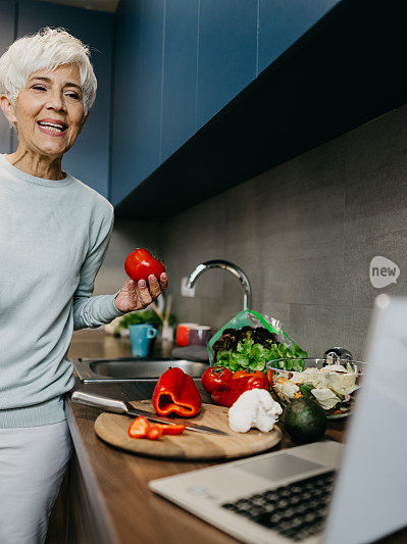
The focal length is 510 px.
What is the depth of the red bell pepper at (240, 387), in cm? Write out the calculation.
Edges: (210, 398), (265, 375)
Physical span ≈ 12.2 cm
Apparent span = √((265 − 210)² + (398 − 375)²) = 60 px
Depth = focal length × physical span / apparent span = 510 × 12.2 / 60 = 103.7 cm
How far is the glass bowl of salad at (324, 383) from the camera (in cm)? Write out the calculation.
Edges: (266, 373), (359, 388)
Physical span ≈ 17.4 cm
Apparent span = √((359 − 266)² + (388 − 373)²) = 94 px
Depth = focal length × physical span / apparent span = 510 × 17.4 / 94 = 94.4 cm
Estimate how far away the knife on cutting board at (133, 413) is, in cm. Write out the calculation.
Edges: (71, 396), (228, 435)
Physical span ≈ 29.8 cm
Apparent span = √((228 − 71)² + (435 − 396)²) = 162 px
Depth = focal length × physical span / apparent span = 510 × 29.8 / 162 = 93.8 cm
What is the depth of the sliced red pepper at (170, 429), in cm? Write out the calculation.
Edges: (156, 427), (186, 428)
Physical span ≈ 4.8 cm
Apparent span = √((186 − 156)² + (428 − 427)²) = 30 px
Depth = focal length × physical span / apparent span = 510 × 4.8 / 30 = 81.6 cm
